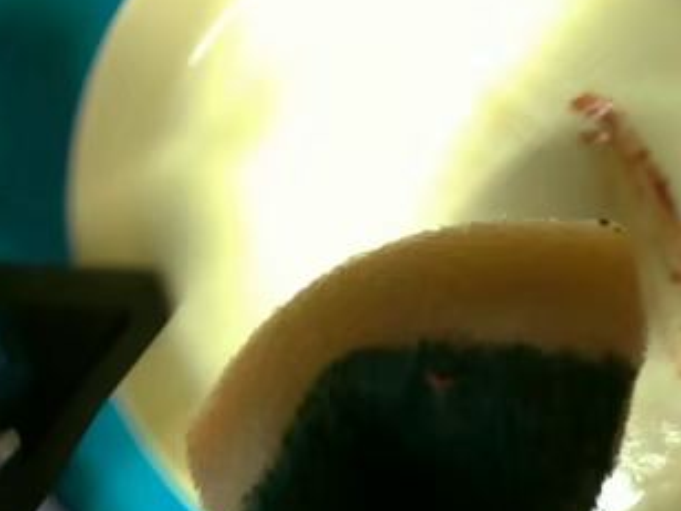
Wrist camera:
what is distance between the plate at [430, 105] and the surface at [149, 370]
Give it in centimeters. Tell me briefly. roughly 10.7 cm
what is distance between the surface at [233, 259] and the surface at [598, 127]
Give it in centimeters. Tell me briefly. roughly 10.4 cm
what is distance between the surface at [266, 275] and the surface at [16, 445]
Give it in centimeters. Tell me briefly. roughly 7.1 cm
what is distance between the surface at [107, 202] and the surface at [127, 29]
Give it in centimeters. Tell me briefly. roughly 4.4 cm
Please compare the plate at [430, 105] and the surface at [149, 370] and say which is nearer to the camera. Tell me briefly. That's the plate at [430, 105].
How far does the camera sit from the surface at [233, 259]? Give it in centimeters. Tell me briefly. Around 20.5 cm.
